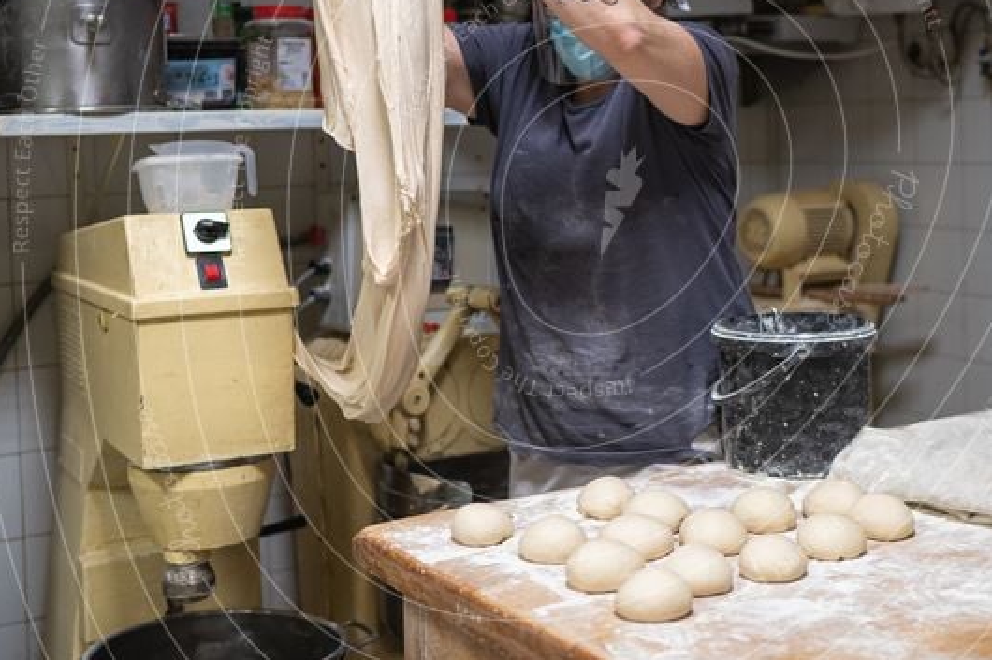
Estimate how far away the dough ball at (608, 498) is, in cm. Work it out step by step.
Opposite edges: (577, 498), (631, 498)
Actual size ≈ 6.2 cm
Size in pixels = 631 − 577 = 54 px
Focal length ≈ 1430 px
Distance from the camera = focal length × actual size ÷ size in pixels = 1430 × 6.2 ÷ 54 = 164.2 cm
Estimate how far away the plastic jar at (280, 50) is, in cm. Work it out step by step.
Opposite edges: (280, 4), (280, 109)
Actual size ≈ 17.4 cm
Size in pixels = 109 − 4 = 105 px
Distance from the camera = focal length × actual size ÷ size in pixels = 1430 × 17.4 ÷ 105 = 237.0 cm
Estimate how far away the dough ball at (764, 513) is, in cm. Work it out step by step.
Opposite edges: (732, 511), (796, 511)
Actual size ≈ 7.1 cm
Size in pixels = 796 − 732 = 64 px
Distance from the camera = focal length × actual size ÷ size in pixels = 1430 × 7.1 ÷ 64 = 158.6 cm
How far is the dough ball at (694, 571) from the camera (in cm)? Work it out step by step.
Opposite edges: (681, 545), (726, 594)
Actual size ≈ 6.4 cm
Size in pixels = √((726 − 681)² + (594 − 545)²) = 67 px
Distance from the camera = focal length × actual size ÷ size in pixels = 1430 × 6.4 ÷ 67 = 136.6 cm
